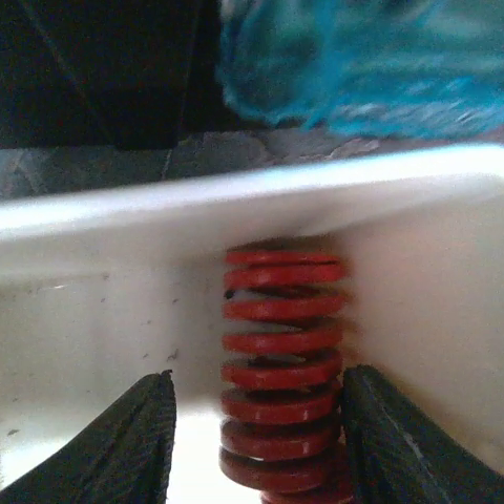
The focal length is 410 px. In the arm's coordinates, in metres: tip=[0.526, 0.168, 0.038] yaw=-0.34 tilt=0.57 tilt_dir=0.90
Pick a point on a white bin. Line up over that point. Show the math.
White bin: pixel (69, 226)
Where the gripper would land: (248, 390)
Gap right in the image ≈ -0.030 m
Gap up in the image ≈ 0.032 m
Image right, in the arm's axes = (cos(yaw), sin(yaw)) = (cos(-0.34), sin(-0.34)) = (0.943, -0.333)
Image up, in the arm's axes = (-sin(yaw), cos(yaw)) = (0.333, 0.943)
Move = gap right × image right + gap up × image up = -0.030 × (0.943, -0.333) + 0.032 × (0.333, 0.943) = (-0.018, 0.040) m
Target = tip + move = (0.526, 0.168) + (-0.018, 0.040) = (0.508, 0.208) m
Distance to move = √((-0.018)² + 0.040²) = 0.044 m
Already lined up (within 0.02 m)? 0.044 ≥ 0.02, so no
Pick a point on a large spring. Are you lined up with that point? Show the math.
Large spring: pixel (279, 336)
Where the gripper would land: (248, 390)
Gap right in the image ≈ 0.004 m
Gap up in the image ≈ 0.014 m
Image right, in the arm's axes = (cos(yaw), sin(yaw)) = (cos(-0.34), sin(-0.34)) = (0.943, -0.333)
Image up, in the arm's axes = (-sin(yaw), cos(yaw)) = (0.333, 0.943)
Move = gap right × image right + gap up × image up = 0.004 × (0.943, -0.333) + 0.014 × (0.333, 0.943) = (0.008, 0.012) m
Target = tip + move = (0.526, 0.168) + (0.008, 0.012) = (0.534, 0.180) m
Distance to move = √(0.008² + 0.012²) = 0.014 m
Lined up (within 0.02 m)? 0.014 < 0.02, so yes
